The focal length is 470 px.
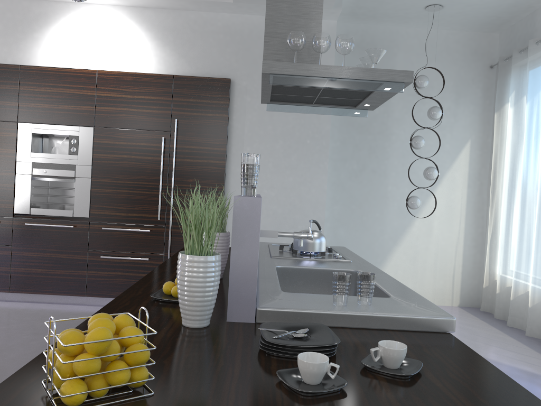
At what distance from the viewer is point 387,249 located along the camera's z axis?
598 centimetres

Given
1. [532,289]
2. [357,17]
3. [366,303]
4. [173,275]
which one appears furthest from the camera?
[357,17]

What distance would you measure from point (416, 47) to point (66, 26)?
412 centimetres

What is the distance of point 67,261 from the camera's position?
4.96 meters

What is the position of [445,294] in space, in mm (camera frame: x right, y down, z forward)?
(2247, 1169, 6011)

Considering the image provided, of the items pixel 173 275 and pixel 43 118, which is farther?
pixel 43 118

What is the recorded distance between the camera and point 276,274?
237 centimetres

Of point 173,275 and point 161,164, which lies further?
point 161,164

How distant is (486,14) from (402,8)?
3.19ft

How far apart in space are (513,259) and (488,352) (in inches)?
57.5

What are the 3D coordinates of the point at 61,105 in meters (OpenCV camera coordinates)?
(-2.20, -1.02, 4.92)

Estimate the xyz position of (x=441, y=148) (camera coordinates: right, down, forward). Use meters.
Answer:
(2.18, -0.70, 5.96)

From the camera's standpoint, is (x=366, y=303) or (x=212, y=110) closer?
(x=366, y=303)

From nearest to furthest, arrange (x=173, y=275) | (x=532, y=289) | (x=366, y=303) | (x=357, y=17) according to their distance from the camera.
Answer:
1. (x=366, y=303)
2. (x=173, y=275)
3. (x=532, y=289)
4. (x=357, y=17)

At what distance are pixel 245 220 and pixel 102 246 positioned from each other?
3.74m

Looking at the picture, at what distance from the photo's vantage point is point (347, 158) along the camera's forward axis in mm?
5938

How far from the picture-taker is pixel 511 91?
546cm

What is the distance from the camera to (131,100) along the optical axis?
16.2 ft

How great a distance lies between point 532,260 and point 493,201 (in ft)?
3.38

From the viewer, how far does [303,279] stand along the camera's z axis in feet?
8.79

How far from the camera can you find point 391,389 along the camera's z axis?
115cm

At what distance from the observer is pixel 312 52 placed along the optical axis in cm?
308

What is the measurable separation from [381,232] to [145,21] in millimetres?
3718
